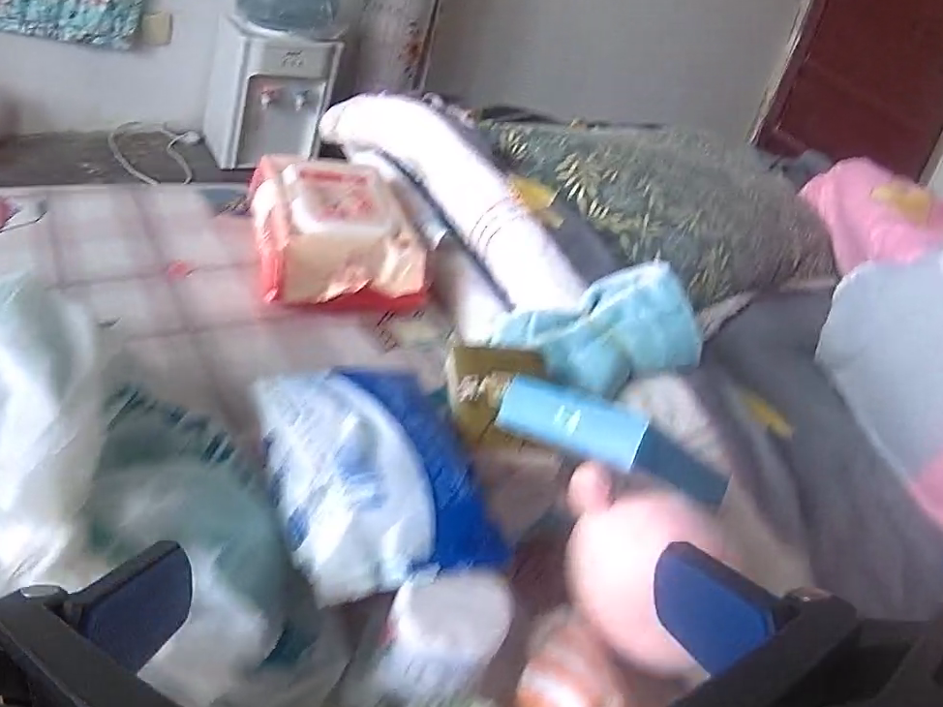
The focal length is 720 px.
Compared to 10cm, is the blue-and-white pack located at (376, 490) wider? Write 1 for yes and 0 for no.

0

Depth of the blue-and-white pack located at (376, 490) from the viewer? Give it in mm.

Roughly 282mm

